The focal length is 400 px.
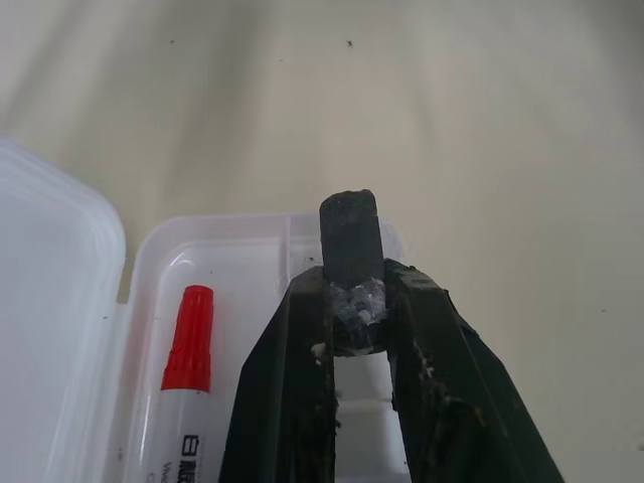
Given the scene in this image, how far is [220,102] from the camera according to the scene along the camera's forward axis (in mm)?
178

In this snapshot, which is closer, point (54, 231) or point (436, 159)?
point (54, 231)

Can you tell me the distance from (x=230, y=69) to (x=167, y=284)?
114 millimetres

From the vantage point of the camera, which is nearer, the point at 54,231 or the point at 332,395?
the point at 332,395

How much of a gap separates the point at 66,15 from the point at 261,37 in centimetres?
11.0

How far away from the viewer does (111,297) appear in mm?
120

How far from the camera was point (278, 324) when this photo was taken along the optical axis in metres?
0.076

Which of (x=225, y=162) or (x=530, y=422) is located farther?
(x=225, y=162)

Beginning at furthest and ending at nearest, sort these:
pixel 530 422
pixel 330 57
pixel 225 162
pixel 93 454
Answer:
pixel 330 57 > pixel 225 162 > pixel 93 454 > pixel 530 422

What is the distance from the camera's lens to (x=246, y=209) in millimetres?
148

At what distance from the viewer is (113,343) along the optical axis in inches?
4.51

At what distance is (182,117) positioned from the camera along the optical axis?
173 mm

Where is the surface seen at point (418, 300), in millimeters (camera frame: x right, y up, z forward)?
(19, -11, 77)

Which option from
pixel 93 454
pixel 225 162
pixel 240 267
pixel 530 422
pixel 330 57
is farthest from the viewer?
pixel 330 57

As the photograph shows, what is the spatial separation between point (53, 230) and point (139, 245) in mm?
33

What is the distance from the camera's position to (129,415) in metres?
0.110

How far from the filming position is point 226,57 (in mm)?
194

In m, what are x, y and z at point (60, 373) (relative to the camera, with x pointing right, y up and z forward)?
(-0.068, -0.034, 0.102)

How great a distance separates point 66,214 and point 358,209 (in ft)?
0.276

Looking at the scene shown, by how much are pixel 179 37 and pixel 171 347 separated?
163 millimetres

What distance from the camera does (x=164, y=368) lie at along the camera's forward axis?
0.383 ft

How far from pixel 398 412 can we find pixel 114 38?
0.735 feet

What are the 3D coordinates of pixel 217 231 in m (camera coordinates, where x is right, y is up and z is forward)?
(-0.037, 0.004, 0.142)
